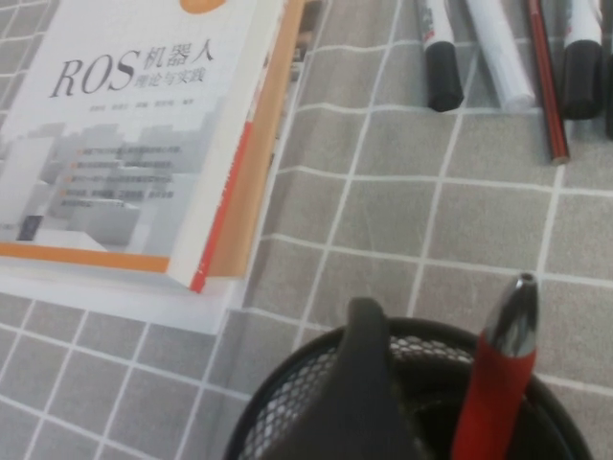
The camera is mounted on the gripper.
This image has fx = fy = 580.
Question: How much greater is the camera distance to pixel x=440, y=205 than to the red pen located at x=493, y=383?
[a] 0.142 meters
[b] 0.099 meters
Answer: [a] 0.142 meters

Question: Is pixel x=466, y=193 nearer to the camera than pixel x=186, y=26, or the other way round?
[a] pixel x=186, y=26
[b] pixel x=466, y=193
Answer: [b] pixel x=466, y=193

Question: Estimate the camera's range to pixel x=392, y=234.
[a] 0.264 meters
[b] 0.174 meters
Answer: [a] 0.264 meters

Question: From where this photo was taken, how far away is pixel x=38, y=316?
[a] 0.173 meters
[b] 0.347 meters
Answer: [b] 0.347 meters

